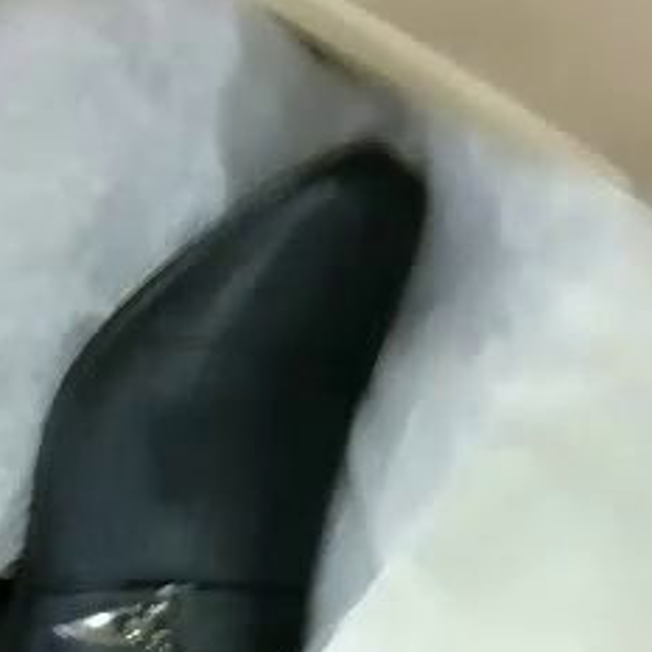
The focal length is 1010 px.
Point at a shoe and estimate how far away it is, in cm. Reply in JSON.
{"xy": [141, 628], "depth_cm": 30.7}
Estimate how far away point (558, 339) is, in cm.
26.4
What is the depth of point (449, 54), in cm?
36.0
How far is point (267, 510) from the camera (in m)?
0.311
